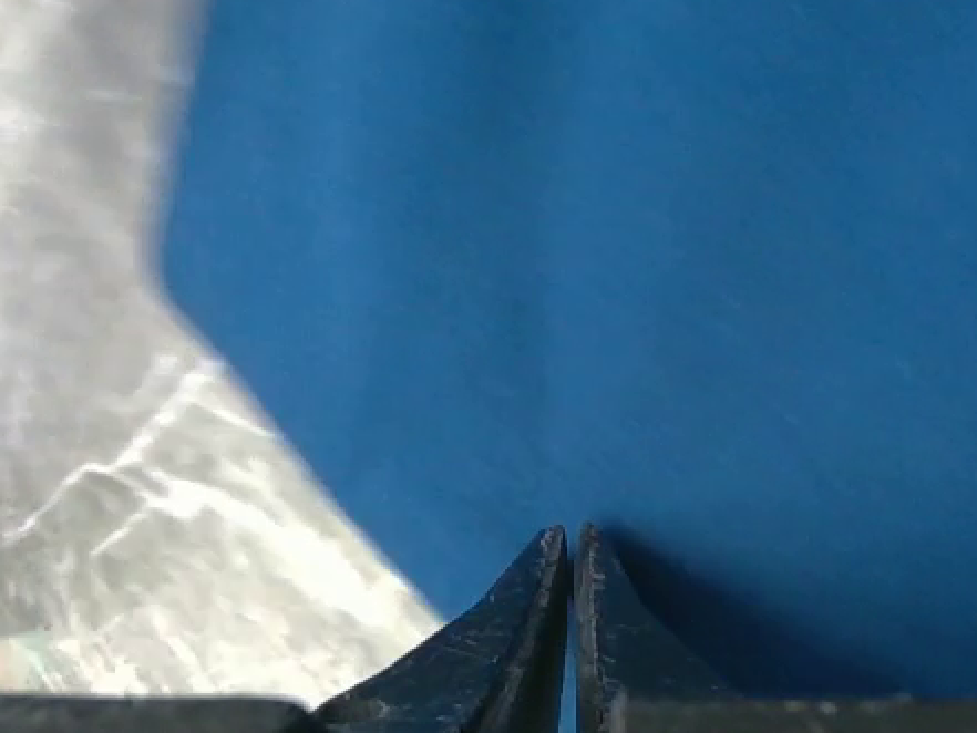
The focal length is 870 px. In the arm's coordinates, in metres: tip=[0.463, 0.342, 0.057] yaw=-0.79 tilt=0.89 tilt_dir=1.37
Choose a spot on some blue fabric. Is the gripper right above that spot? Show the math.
Blue fabric: pixel (838, 255)
Going straight down, the gripper lands at: (619, 529)
Offset right in the picture ≈ 0.039 m
Offset up in the picture ≈ 0.048 m
Picture right, in the arm's axes = (cos(yaw), sin(yaw)) = (cos(-0.79), sin(-0.79)) = (0.704, -0.710)
Picture up, in the arm's axes = (-sin(yaw), cos(yaw)) = (0.710, 0.704)
Move = offset right × picture right + offset up × picture up = 0.039 × (0.704, -0.710) + 0.048 × (0.710, 0.704) = (0.062, 0.006) m
New position = tip + move = (0.463, 0.342) + (0.062, 0.006) = (0.525, 0.348) m
Length of the move = √(0.062² + 0.006²) = 0.062 m
Lined up (within 0.02 m)? 0.062 ≥ 0.02, so no
